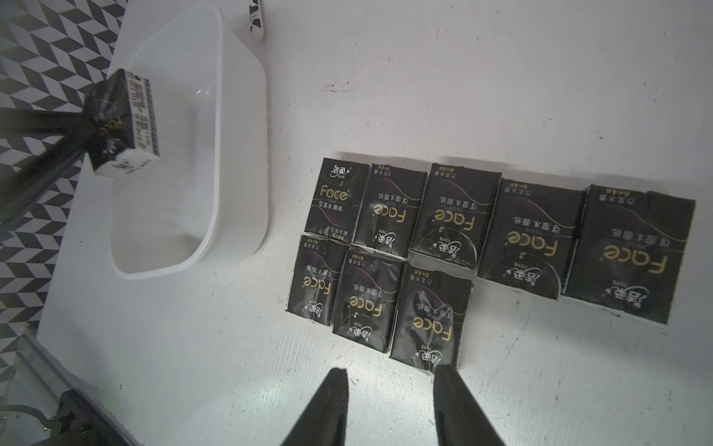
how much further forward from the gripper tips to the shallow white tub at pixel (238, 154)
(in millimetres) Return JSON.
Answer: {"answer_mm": 156}
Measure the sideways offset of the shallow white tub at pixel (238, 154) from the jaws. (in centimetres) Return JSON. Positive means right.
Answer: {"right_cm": -11.7}
